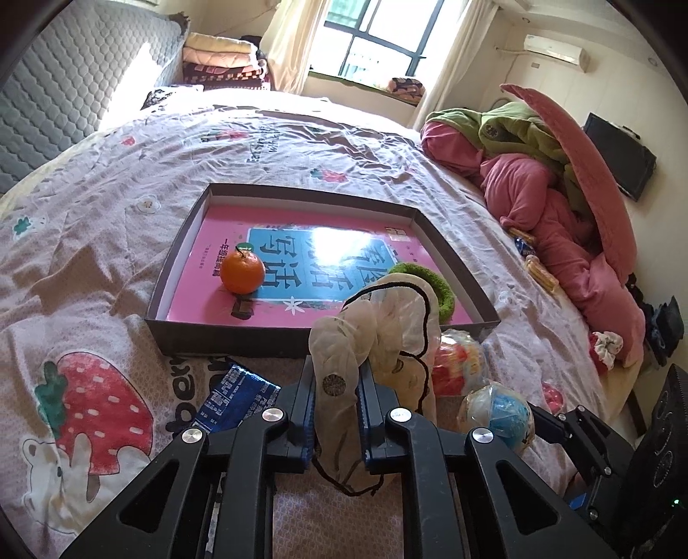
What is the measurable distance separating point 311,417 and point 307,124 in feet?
2.696

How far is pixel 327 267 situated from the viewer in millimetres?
266

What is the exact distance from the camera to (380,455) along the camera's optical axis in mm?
65

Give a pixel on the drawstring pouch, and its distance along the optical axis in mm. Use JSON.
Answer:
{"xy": [344, 383], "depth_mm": 99}

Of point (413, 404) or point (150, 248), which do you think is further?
point (150, 248)

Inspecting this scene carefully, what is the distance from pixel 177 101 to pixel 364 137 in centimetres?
68.5

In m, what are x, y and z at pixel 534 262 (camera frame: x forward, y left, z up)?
(0.441, -0.404, 0.067)

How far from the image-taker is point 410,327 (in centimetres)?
12.6

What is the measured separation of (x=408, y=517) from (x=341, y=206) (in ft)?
1.153

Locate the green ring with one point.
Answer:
(432, 284)

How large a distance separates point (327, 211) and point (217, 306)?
0.210 meters

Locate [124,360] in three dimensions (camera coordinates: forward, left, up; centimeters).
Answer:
(13.5, 14.9, -4.5)

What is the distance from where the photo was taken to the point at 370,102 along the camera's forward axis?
2.281 meters

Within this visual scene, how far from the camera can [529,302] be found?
0.337m

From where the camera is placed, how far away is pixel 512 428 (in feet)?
0.352

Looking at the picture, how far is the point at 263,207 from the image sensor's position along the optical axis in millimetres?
322

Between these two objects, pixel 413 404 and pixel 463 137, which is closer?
pixel 413 404

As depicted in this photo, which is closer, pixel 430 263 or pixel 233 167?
pixel 430 263

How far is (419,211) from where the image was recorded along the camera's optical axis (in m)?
0.372
